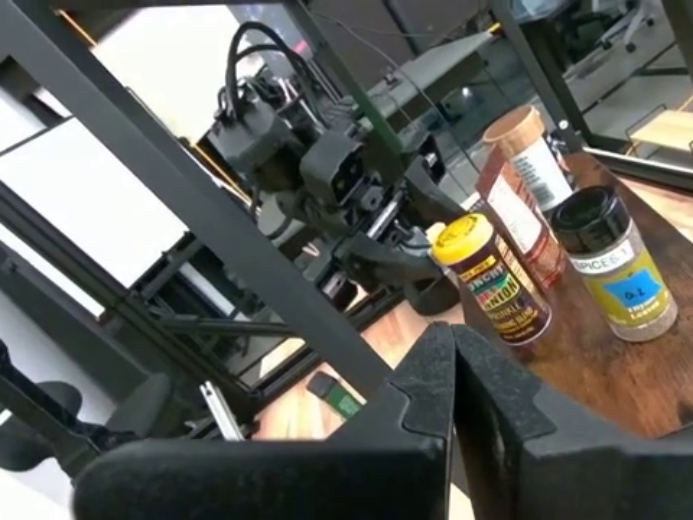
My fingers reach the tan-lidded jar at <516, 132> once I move 9.4 cm to the right, 1.4 cm up and 37.6 cm forward.
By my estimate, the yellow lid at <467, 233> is 35.0 cm from the camera.
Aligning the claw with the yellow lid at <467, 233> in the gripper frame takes 3.3 cm to the right and 4.7 cm down.
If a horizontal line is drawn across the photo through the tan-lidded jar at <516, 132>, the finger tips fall below it.
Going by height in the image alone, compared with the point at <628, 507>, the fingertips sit higher.
